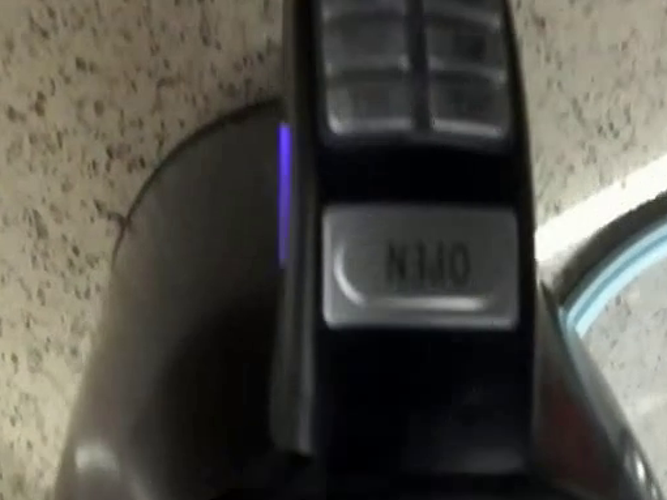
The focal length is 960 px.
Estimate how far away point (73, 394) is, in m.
0.388
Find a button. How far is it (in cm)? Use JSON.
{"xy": [419, 261], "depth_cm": 15.2}
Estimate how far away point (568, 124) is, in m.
0.367
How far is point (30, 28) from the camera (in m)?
0.333
